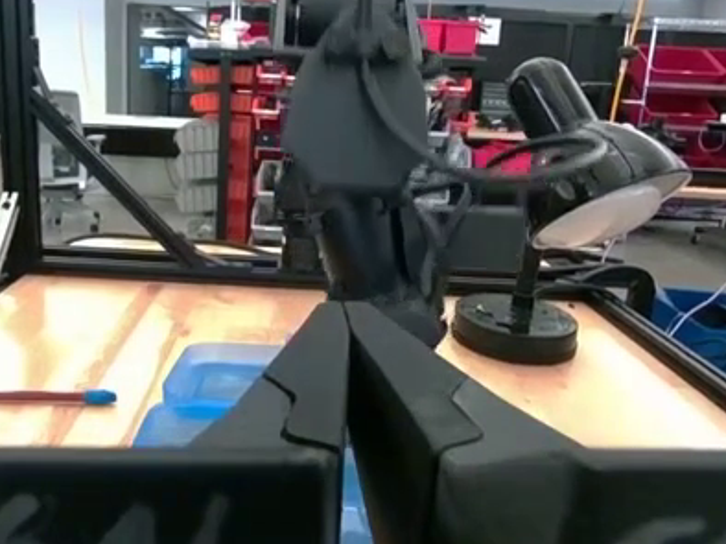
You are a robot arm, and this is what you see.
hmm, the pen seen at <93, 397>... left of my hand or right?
Left.

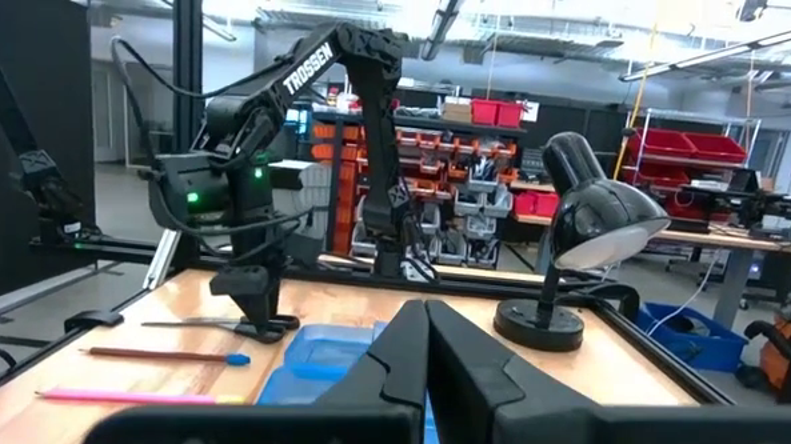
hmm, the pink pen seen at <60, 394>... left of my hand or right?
Left.

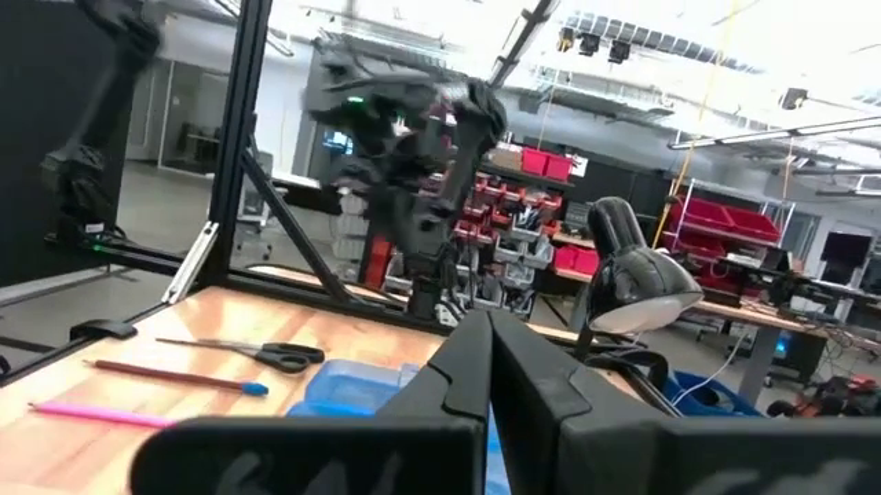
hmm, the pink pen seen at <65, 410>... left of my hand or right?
Left.

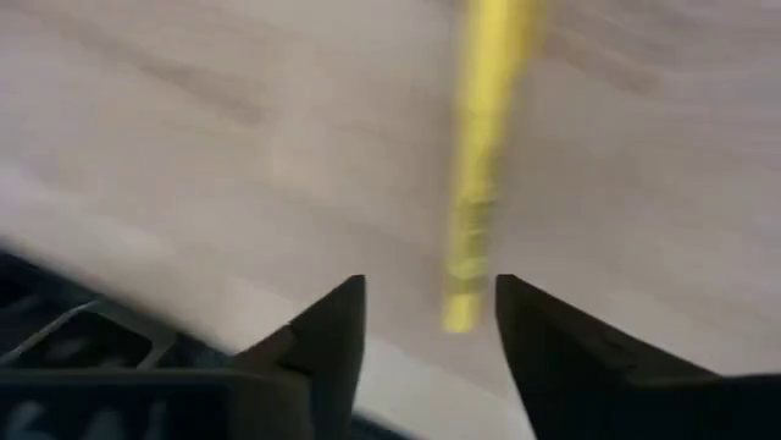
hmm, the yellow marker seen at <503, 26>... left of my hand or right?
Right.

